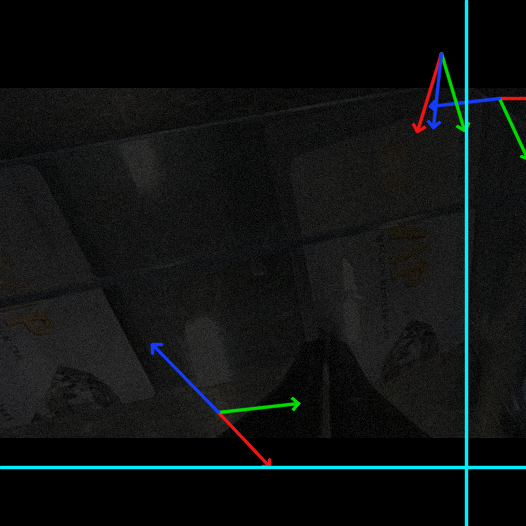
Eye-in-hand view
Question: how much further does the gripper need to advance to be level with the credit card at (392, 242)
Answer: about 0.028 m

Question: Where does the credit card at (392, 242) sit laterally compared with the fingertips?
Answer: right by 0.020 m

